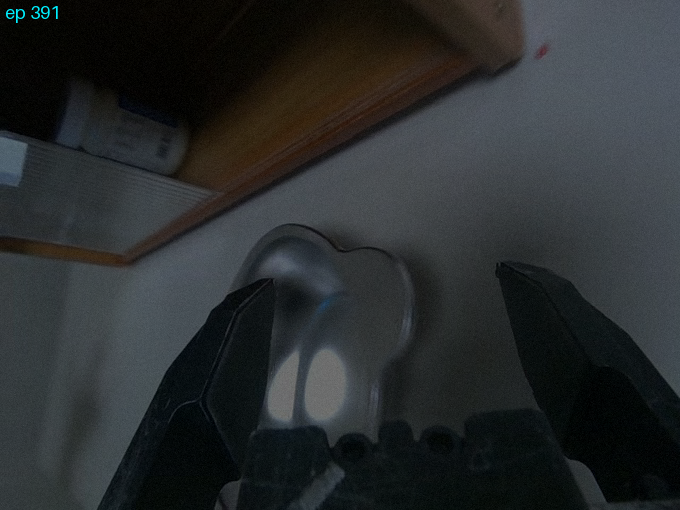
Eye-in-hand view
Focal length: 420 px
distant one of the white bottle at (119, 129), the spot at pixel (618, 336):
white bottle at (119, 129)
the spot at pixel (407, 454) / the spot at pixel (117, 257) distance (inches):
17.7
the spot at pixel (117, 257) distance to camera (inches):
17.3
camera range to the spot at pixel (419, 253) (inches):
6.8
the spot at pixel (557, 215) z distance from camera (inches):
5.4
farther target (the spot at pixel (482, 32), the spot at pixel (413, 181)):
spot at pixel (413, 181)
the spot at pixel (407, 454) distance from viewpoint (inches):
2.3
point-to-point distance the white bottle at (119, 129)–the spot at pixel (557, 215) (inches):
9.8
